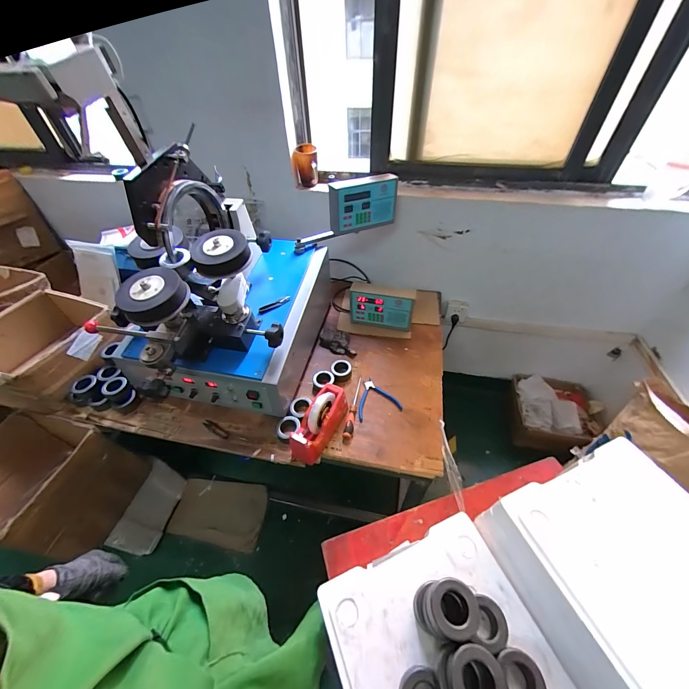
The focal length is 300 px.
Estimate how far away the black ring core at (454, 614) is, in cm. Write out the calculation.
Opposite edges: (454, 579), (454, 642)
True size across the view ≈ 8.2 cm
Size in pixels = 642 - 579 = 63 px
Depth = focal length × true size / size in pixels = 300 × 8.2 / 63 = 39.0 cm
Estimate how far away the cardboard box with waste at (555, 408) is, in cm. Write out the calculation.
Opposite edges: (511, 428), (601, 428)
True size across the view ≈ 42.0 cm
Size in pixels = 601 - 511 = 90 px
Depth = focal length × true size / size in pixels = 300 × 42.0 / 90 = 140.0 cm
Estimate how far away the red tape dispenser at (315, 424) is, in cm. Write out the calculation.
Opposite edges: (341, 387), (297, 461)
True size across the view ≈ 23.6 cm
Size in pixels = √((341 - 297)² + (461 - 387)²) = 86 px
Depth = focal length × true size / size in pixels = 300 × 23.6 / 86 = 82.3 cm
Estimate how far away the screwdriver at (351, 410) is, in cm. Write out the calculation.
Opposite edges: (359, 377), (346, 441)
True size across the view ≈ 19.7 cm
Size in pixels = √((359 - 346)² + (441 - 377)²) = 65 px
Depth = focal length × true size / size in pixels = 300 × 19.7 / 65 = 90.9 cm
